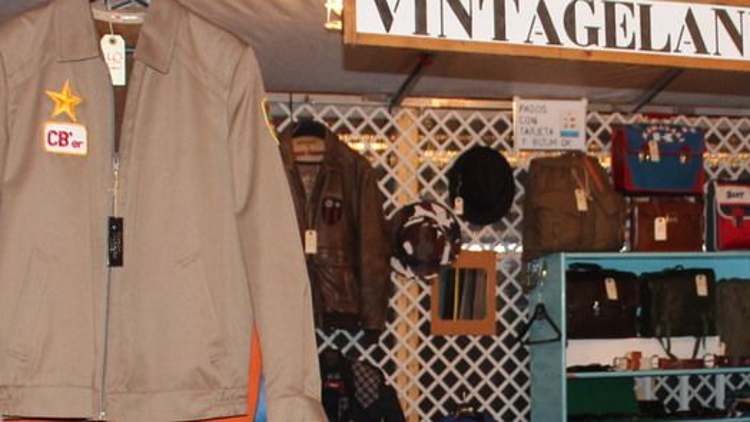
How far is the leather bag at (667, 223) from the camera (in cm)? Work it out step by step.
Edge pixels: (628, 223), (707, 223)
True size ≈ 36.3 cm
Size in the image = 707 − 628 = 79 px
Focal length ≈ 1460 px
Distance from the camera = focal length × true size ÷ size in the image = 1460 × 36.3 ÷ 79 = 670.9 cm
